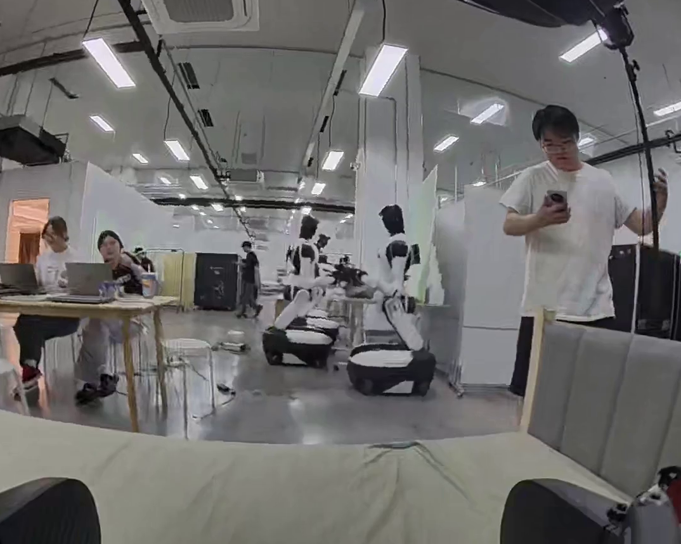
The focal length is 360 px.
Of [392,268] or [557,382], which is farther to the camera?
[392,268]

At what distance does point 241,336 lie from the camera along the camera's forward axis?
466.9 cm

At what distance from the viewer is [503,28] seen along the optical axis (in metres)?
4.533

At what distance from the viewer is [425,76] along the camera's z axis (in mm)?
6284

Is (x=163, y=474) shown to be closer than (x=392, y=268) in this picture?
Yes

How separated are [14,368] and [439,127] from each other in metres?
8.157

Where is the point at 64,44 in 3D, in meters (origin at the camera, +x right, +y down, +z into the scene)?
(-4.168, -3.777, 3.835)

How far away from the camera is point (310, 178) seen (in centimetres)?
868.8

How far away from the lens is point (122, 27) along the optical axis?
3.757 meters

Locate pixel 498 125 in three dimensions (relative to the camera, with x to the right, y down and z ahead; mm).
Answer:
(3629, -3356, 7396)

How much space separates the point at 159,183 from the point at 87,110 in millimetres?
2659

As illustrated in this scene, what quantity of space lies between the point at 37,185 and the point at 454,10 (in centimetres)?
789.4

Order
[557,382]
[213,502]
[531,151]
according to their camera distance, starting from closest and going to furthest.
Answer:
1. [213,502]
2. [557,382]
3. [531,151]

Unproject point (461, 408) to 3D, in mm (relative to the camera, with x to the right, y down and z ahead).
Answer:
(925, 998, 2478)

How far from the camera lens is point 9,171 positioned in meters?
5.064

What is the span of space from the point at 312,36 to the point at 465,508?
6.392 m

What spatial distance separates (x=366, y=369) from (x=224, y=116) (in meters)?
7.529

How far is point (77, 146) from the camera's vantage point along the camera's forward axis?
22.758ft

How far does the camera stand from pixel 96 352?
1.956 m

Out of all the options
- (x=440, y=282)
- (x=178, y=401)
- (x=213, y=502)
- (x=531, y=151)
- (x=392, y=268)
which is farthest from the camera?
(x=531, y=151)

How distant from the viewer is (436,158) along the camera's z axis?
27.193ft

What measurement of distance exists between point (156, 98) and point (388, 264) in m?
6.741

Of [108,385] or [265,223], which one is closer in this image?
[108,385]
